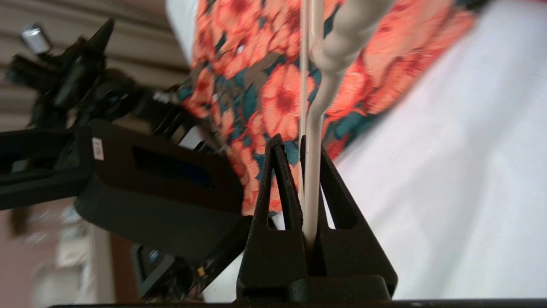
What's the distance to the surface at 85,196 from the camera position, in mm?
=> 318 mm or so.
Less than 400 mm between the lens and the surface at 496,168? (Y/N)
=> Y
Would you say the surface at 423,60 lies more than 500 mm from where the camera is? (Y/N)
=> N
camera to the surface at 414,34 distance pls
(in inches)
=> Estimated at 8.6 in.
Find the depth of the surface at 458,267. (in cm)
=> 19.1 cm, roughly.
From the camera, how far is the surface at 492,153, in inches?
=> Depth: 7.0 in.
